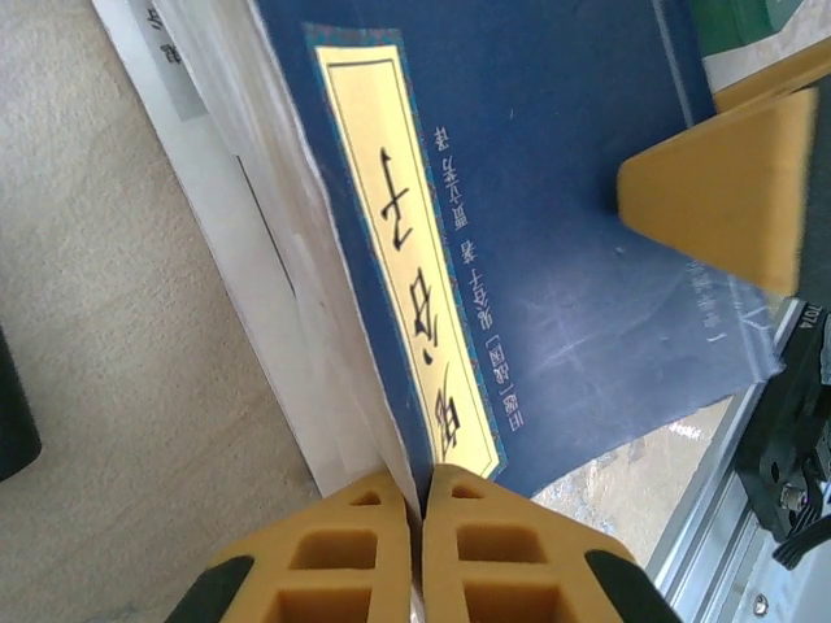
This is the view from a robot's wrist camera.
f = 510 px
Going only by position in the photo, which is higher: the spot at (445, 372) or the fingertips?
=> the spot at (445, 372)
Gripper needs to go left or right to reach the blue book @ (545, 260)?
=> right
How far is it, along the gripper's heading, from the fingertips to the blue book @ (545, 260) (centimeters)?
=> 4.4 centimeters
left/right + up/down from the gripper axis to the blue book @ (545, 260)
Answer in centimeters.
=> 3.1 centimeters to the right, 2.9 centimeters up
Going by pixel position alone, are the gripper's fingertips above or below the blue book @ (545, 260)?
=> below
